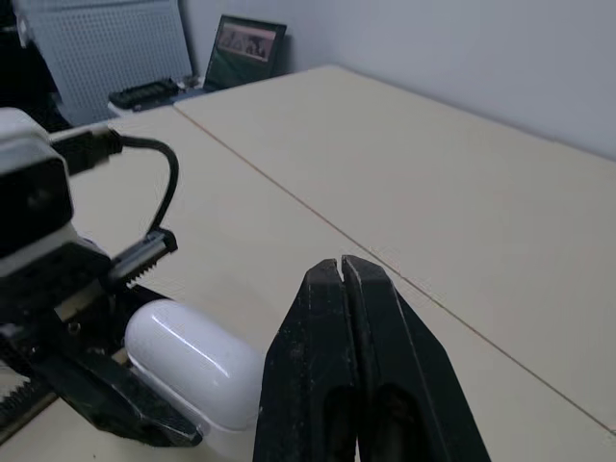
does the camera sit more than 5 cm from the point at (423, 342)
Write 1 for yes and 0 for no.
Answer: 1
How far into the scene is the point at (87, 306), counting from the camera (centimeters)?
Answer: 15.1 cm
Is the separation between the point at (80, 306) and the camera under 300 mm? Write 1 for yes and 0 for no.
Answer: 1
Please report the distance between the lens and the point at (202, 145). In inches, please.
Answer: 21.7 in
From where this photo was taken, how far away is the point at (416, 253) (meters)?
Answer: 0.362 m
